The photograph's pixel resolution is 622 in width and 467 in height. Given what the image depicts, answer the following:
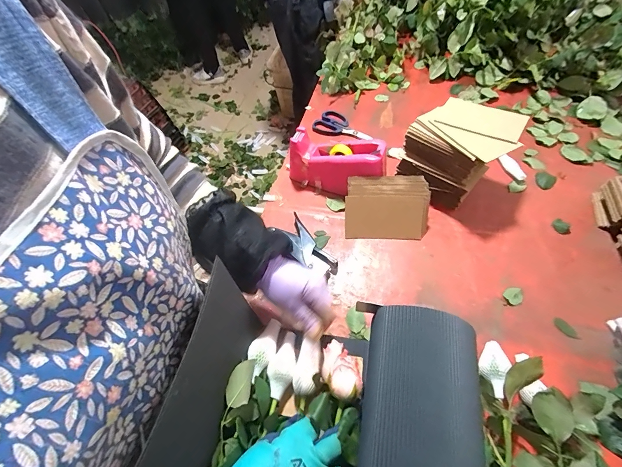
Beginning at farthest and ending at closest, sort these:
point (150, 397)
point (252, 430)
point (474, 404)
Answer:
point (252, 430) → point (474, 404) → point (150, 397)

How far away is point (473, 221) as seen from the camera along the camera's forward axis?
583 mm

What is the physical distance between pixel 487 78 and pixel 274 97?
1489 mm

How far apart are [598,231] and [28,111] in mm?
763

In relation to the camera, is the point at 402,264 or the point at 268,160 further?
the point at 268,160

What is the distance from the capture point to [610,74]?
67.0 cm

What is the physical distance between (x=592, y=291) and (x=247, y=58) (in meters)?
2.483

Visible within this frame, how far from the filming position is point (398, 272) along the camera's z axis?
54.5cm

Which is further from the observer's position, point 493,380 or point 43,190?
point 493,380

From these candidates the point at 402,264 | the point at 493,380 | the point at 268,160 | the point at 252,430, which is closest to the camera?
the point at 252,430

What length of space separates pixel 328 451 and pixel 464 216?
0.457 m

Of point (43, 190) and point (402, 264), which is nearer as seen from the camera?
point (43, 190)

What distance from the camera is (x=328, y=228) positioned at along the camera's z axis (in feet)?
1.991

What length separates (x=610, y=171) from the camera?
24.54 inches

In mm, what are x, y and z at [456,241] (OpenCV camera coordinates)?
(261, 15, 568)

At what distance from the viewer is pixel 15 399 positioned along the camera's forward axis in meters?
0.152

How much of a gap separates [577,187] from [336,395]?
61.1cm

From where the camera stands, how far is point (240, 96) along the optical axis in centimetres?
216.7

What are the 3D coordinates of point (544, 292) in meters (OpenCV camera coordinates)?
(0.375, 0.095, 0.508)

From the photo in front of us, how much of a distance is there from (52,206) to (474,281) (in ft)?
1.798

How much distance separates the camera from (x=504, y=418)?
367 mm

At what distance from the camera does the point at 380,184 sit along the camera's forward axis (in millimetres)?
568

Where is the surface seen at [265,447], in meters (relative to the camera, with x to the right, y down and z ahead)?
(-0.044, 0.207, 0.307)
